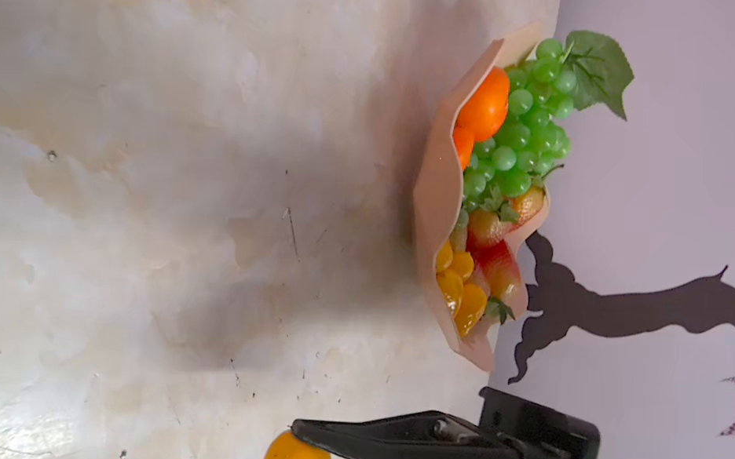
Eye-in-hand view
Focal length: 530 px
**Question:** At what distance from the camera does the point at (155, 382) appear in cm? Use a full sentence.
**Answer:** The range from the camera to the point at (155, 382) is 21.7 cm.

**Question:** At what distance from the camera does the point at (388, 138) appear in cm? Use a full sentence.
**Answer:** The range from the camera to the point at (388, 138) is 39.0 cm.

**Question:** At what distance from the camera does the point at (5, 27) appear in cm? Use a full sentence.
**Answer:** The range from the camera to the point at (5, 27) is 14.6 cm.

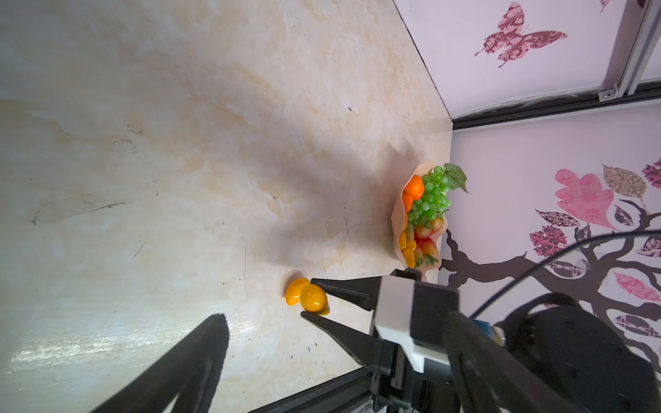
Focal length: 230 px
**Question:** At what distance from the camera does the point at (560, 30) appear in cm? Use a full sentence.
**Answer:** The range from the camera to the point at (560, 30) is 55.2 cm.

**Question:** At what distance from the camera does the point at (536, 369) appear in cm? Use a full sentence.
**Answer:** The range from the camera to the point at (536, 369) is 14.7 cm.

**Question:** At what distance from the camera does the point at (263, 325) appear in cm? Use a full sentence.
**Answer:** The range from the camera to the point at (263, 325) is 27.3 cm.

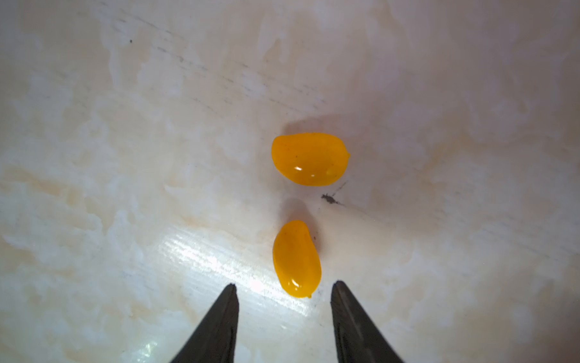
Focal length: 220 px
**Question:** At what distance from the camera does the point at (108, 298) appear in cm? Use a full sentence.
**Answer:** The range from the camera to the point at (108, 298) is 14.4 cm.

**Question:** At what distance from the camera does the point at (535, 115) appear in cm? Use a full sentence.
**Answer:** The range from the camera to the point at (535, 115) is 11.9 cm.

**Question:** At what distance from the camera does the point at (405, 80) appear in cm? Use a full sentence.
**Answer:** The range from the camera to the point at (405, 80) is 11.7 cm.

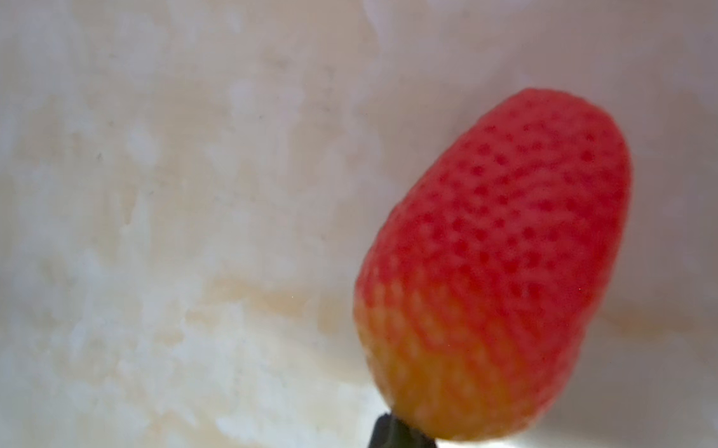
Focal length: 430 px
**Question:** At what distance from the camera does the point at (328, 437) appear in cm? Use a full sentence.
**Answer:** The range from the camera to the point at (328, 437) is 13.0 cm.

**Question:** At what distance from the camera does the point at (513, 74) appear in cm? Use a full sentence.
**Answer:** The range from the camera to the point at (513, 74) is 9.5 cm.

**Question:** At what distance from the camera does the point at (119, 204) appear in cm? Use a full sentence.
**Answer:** The range from the camera to the point at (119, 204) is 16.0 cm.

